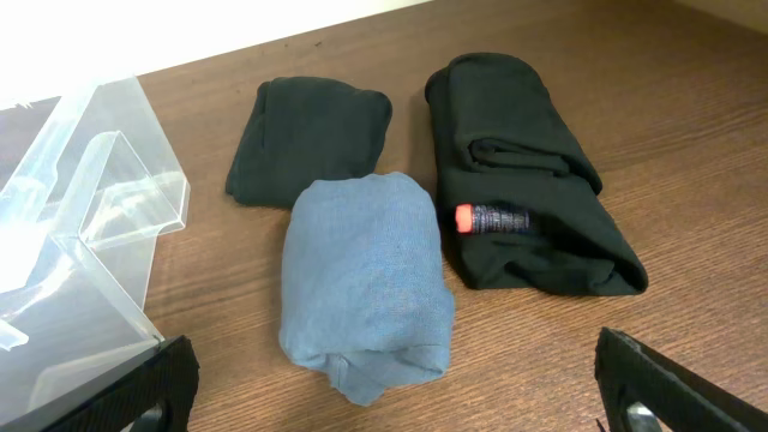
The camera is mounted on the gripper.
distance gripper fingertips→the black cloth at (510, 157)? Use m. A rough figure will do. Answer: 0.20
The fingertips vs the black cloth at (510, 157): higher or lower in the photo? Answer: lower
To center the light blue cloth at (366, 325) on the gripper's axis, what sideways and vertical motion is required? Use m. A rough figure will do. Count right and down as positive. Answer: -0.01, 0.05
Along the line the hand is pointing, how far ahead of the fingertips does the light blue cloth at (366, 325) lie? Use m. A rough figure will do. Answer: 0.07
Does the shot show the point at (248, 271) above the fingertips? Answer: yes
